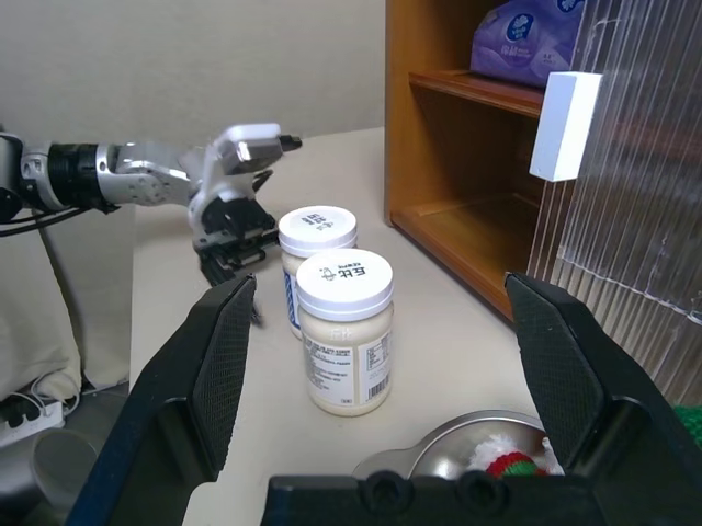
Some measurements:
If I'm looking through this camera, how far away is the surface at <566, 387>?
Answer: 0.078 m.
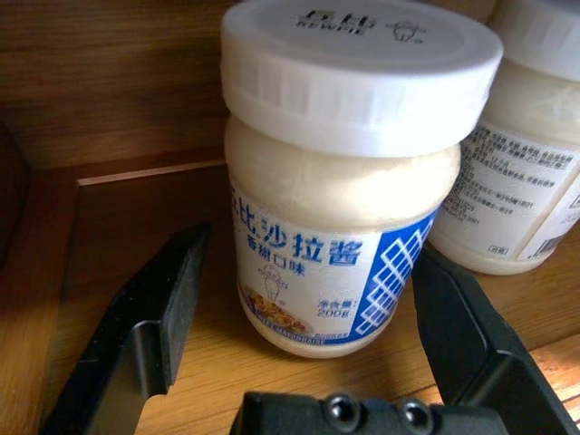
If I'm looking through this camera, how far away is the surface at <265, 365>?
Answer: 0.114 m.
